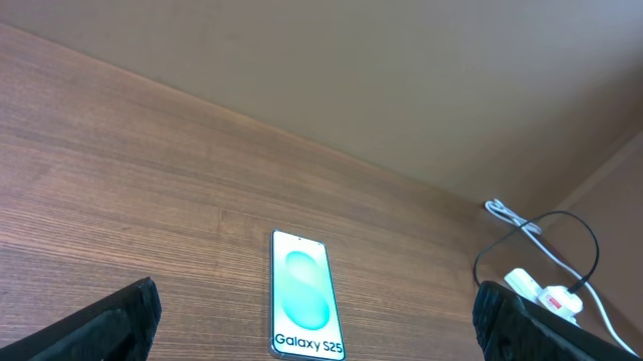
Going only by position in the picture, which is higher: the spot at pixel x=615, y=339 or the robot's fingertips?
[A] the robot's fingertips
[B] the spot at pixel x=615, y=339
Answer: [A]
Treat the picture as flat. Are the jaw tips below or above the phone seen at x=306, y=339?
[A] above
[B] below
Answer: [A]
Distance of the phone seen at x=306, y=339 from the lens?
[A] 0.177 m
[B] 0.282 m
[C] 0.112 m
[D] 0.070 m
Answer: [B]
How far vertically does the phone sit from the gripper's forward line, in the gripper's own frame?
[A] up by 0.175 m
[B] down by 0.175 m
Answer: [B]
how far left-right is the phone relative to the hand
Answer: Left by 0.012 m.
